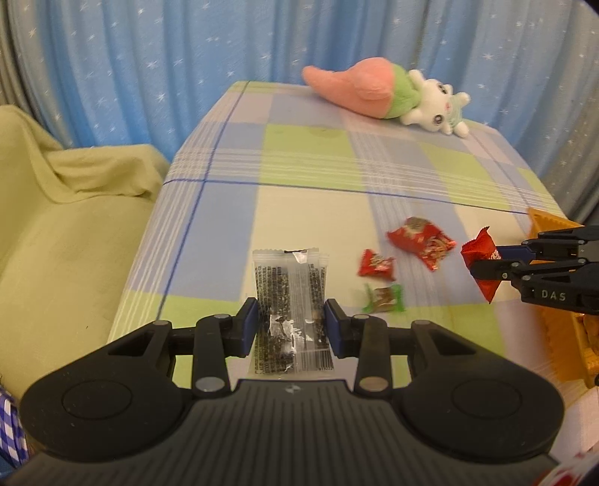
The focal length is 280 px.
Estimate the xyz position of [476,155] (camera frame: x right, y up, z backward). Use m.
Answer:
(0.410, 0.182, -0.506)

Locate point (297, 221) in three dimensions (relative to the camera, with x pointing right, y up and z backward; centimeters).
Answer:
(0.6, 1.9, -33.3)

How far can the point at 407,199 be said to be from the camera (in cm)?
37.7

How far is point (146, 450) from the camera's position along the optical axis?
0.036m

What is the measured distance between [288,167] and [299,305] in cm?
28.8

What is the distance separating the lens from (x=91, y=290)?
23.01 inches

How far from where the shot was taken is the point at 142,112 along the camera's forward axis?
775 mm

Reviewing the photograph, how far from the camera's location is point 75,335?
0.501m

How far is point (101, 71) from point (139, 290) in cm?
85.9

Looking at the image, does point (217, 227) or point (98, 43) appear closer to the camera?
point (217, 227)

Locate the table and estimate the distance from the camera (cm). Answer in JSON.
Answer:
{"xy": [299, 187], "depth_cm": 37.4}

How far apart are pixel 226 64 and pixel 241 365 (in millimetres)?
757

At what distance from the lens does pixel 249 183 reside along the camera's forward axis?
0.371m

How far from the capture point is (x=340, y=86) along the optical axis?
20.09 inches

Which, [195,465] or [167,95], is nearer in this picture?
[195,465]

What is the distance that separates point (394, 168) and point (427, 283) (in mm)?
215

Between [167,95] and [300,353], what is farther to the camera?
[167,95]

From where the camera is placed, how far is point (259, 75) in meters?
0.683

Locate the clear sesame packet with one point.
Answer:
[289,298]
